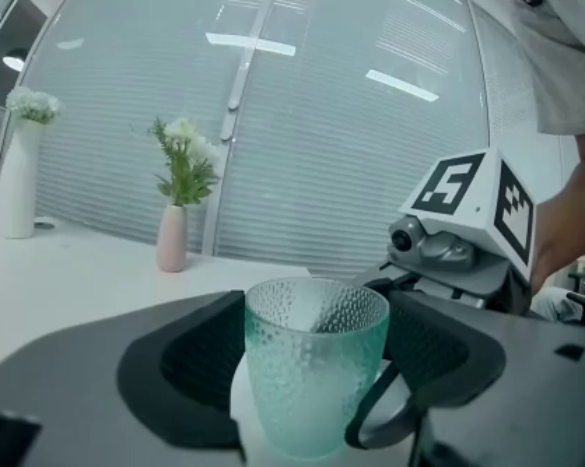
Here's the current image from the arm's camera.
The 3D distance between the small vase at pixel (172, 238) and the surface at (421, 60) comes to 104.4 centimetres.
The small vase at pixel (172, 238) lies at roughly 38.8 centimetres from the camera.
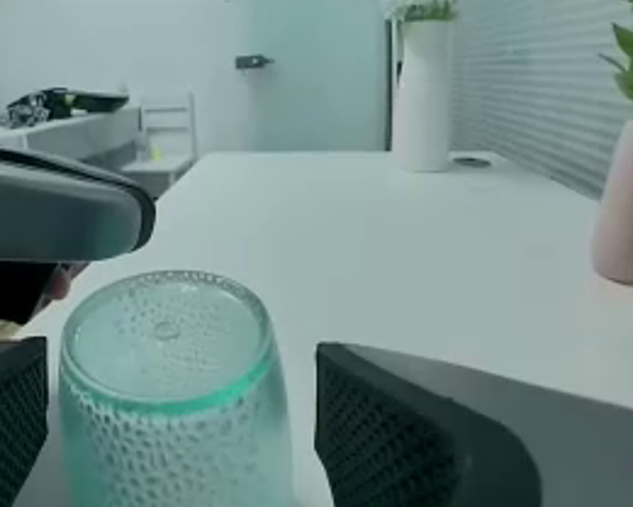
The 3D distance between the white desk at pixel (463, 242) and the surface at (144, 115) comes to 233.6 centimetres.
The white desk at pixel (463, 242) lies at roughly 40.3 centimetres from the camera.
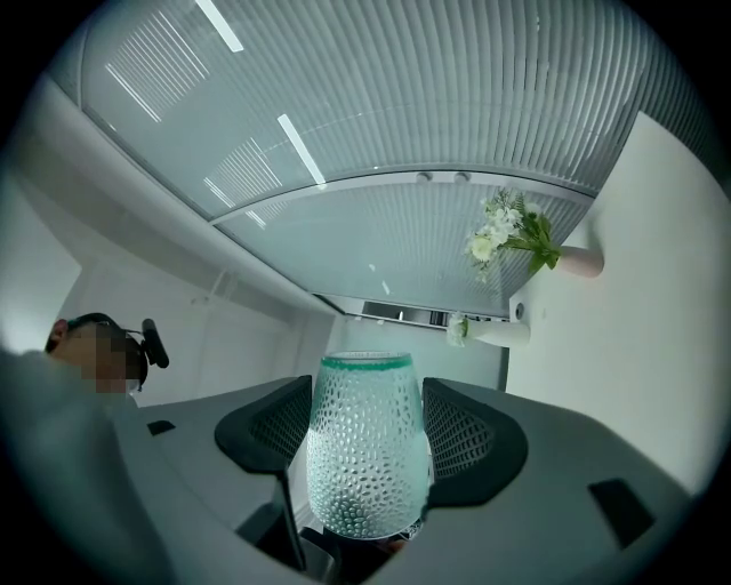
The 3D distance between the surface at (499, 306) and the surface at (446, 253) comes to 67.1 centimetres.
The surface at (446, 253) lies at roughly 65.8 centimetres from the camera.
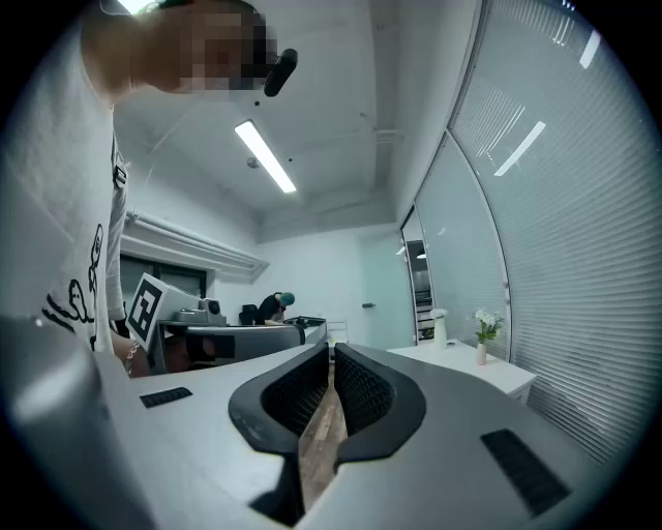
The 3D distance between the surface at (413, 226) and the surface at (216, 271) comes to 361.9 centimetres.
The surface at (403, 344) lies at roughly 247.3 centimetres from the camera.
